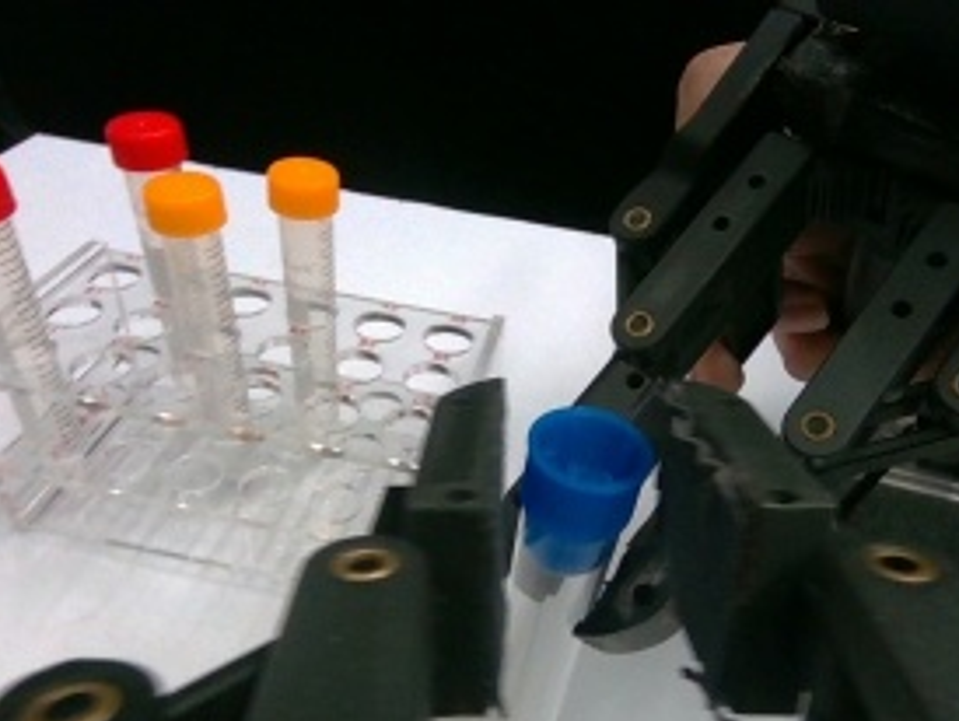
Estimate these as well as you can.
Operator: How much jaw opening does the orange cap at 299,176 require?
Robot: Maybe 0.8 inches.
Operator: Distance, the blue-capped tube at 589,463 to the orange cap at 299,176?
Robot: My estimate is 6.3 inches.
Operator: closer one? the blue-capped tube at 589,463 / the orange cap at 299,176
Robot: Looks like the blue-capped tube.
